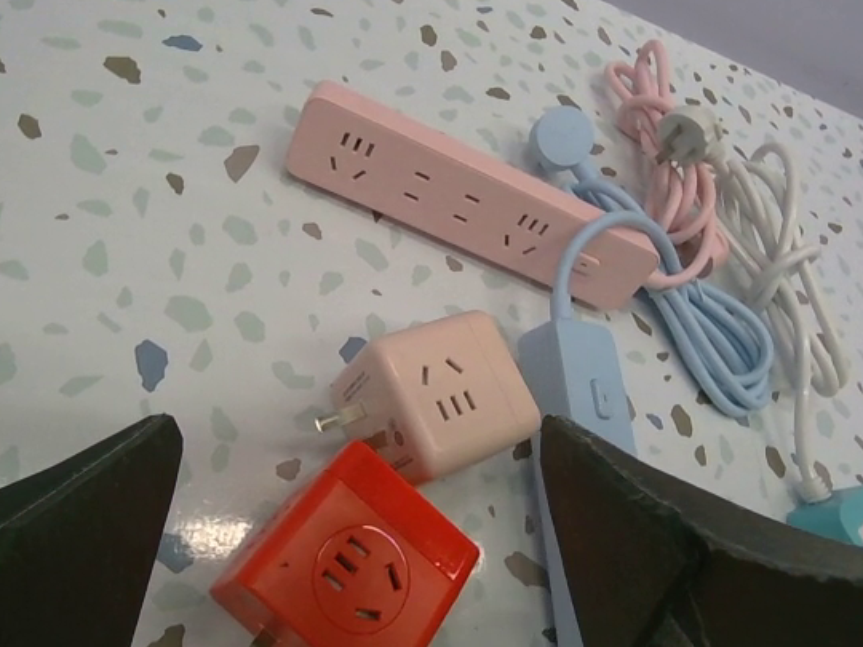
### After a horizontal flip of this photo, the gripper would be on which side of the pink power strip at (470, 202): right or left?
right

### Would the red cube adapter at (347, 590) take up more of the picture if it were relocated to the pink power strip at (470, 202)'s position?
no

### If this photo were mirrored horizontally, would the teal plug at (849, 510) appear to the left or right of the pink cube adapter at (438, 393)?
left

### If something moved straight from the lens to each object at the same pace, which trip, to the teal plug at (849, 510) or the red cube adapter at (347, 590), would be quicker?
the red cube adapter

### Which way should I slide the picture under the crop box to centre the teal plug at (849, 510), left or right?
left

